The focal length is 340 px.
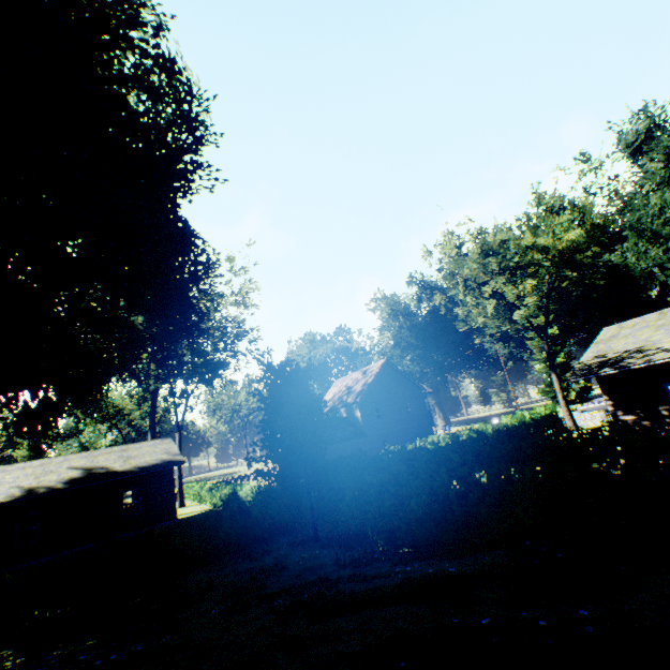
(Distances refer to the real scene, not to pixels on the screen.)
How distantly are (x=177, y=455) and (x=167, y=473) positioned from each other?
4.51 ft

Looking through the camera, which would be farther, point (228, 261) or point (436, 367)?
point (436, 367)

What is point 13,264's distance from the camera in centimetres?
1128

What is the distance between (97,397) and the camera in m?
24.4

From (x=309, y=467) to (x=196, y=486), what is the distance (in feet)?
100

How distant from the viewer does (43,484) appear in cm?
2005

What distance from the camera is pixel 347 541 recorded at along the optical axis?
46.2ft

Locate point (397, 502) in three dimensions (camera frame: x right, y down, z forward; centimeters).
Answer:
(217, 582, 1197)

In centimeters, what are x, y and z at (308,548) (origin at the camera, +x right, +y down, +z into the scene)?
(-112, 895, 1443)

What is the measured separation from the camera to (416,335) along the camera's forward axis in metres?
78.5

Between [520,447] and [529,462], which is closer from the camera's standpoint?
[529,462]

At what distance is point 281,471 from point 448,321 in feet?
221

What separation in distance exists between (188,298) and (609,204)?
34630mm

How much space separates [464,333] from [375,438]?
46.9m

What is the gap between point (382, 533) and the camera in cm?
1242

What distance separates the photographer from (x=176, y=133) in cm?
1430

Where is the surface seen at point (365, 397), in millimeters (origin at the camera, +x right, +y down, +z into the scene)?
(3336, 6875, 38093)

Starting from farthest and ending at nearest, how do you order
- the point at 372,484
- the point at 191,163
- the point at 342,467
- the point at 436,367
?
the point at 436,367 > the point at 342,467 > the point at 372,484 > the point at 191,163

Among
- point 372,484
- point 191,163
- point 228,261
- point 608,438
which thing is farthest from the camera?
point 228,261

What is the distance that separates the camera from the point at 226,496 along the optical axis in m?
28.5

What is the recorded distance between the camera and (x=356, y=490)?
13.9 m

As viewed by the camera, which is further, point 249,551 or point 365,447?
point 365,447

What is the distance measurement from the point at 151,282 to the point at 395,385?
30.0 m
